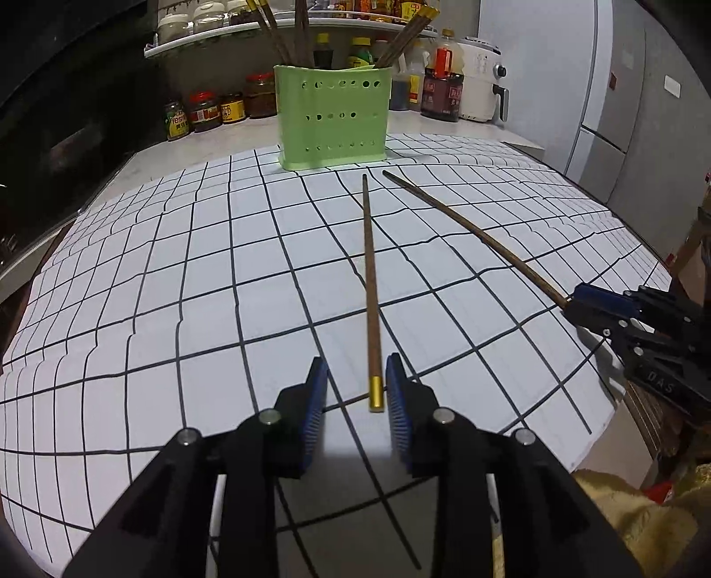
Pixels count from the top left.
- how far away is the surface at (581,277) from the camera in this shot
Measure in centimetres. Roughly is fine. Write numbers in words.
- nineteen centimetres
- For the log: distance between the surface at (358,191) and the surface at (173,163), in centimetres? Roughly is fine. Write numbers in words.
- thirty-nine centimetres
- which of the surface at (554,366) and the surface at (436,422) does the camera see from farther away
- the surface at (554,366)
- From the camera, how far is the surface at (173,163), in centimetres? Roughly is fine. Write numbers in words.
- thirty-eight centimetres
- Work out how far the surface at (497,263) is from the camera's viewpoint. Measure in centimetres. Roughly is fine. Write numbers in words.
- nineteen centimetres
